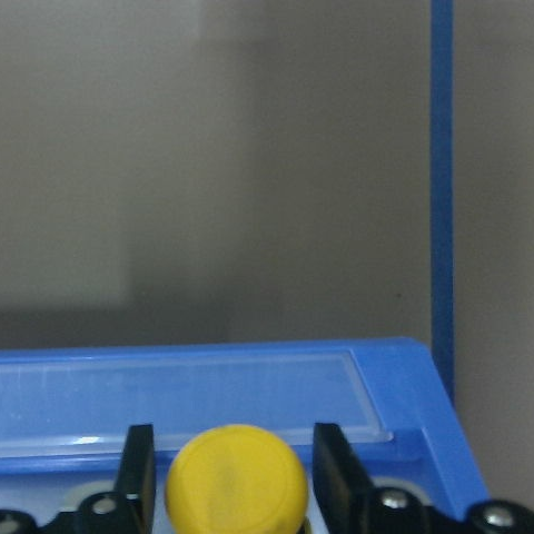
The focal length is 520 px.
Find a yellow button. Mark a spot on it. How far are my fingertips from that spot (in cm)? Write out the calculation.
Where the fingertips would meet: at (232, 453), depth ~ 16.0 cm
Yellow button: at (237, 481), depth ~ 13.8 cm
Forward = object depth - fingertip depth = 13.8 - 16.0 = -2.2 cm
Right of the fingertips ~ 0.0 cm
Down from the fingertips ~ -0.1 cm
Distance = sqrt(forward**2 + right**2 + down**2) = sqrt((-2.2)**2 + 0.0**2 + (-0.1)**2) = 2.2 cm
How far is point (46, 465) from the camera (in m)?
0.156
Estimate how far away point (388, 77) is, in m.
0.228
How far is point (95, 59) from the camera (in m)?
0.224
